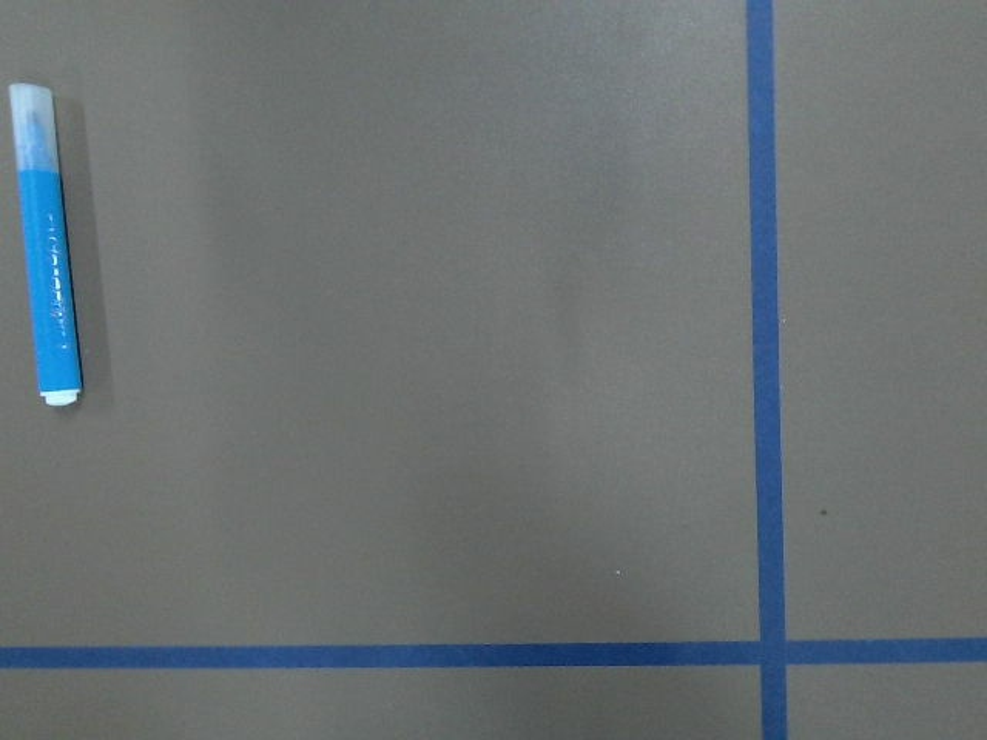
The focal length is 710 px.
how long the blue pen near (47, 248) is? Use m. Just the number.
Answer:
0.135
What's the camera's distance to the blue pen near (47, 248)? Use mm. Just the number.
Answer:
299
